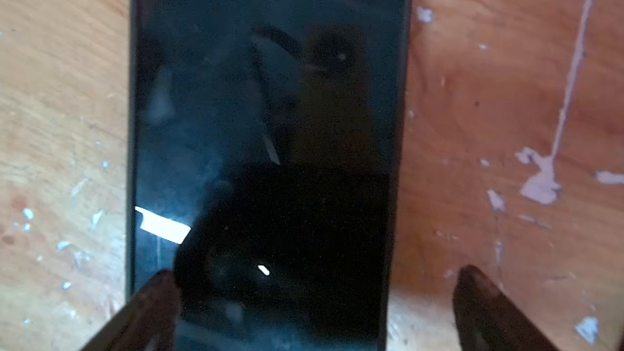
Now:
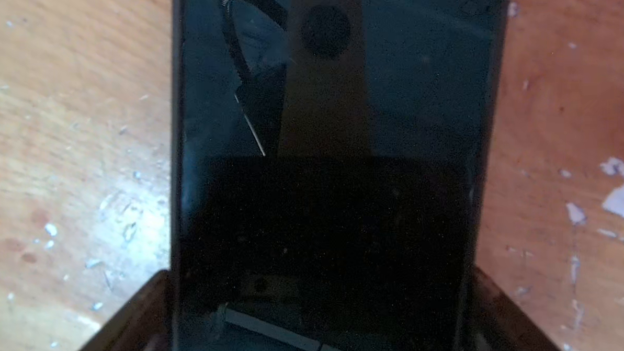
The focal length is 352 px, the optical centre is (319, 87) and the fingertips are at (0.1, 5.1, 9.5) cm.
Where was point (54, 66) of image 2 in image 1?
[36, 68]
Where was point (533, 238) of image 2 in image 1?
[459, 223]
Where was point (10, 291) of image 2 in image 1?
out of view
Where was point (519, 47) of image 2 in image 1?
[435, 49]
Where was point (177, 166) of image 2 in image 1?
[136, 153]
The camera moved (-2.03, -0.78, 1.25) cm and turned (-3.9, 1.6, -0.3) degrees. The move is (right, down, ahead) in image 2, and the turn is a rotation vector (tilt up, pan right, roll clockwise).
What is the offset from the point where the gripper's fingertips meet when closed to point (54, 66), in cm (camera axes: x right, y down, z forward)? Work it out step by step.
Match in image 1: (36, 68)
Lens distortion: small
Without the rotation = (36, 68) rotated by (3.9, -1.6, 0.3) degrees = (18, 42)
Shift in x = 18 - 54 = -36 px
Pixels from centre = 18 - 319 = -301 px
Depth = (focal length * move right - pixels from centre * move ahead) / shift = (352 * (-2.03) - (-301) * 1.25) / (-36) = (-714.56 - (-376.25)) / (-36) = -338.31 / (-36) = 9.4 cm
Right of the camera = (x - centre x) * depth / focal length = (54 - 319) * 9.4 / 352 = -7.1 cm
Down from the camera = (y - centre y) * depth / focal length = (66 - 87) * 9.4 / 352 = -0.6 cm
From the fingertips = (right, down, depth) - fingertips = (-7.1, -0.6, 9.4) - (0.1, 5.1, 9.5) = (-7.2, -5.7, -0.1) cm
Between the fingers? no
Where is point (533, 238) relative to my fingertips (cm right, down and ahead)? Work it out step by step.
Match in image 1: (459, 223)
Lens distortion: small
Without the rotation = (459, 223) rotated by (3.9, -1.6, 0.3) degrees = (444, 196)
Shift in x = 444 - 533 = -89 px
Pixels from centre = 444 - 319 = 125 px
Depth = (focal length * move right - pixels from centre * move ahead) / shift = (352 * (-2.03) - 125 * 1.25) / (-89) = (-714.56 - 156.25) / (-89) = -870.81 / (-89) = 9.8 cm
Right of the camera ≈ 6.0 cm
Down from the camera ≈ 3.9 cm
From the fingertips = (right, down, depth) - fingertips = (6.0, 3.9, 9.8) - (0.1, 5.1, 9.5) = (5.9, -1.2, 0.3) cm
Between the fingers? no
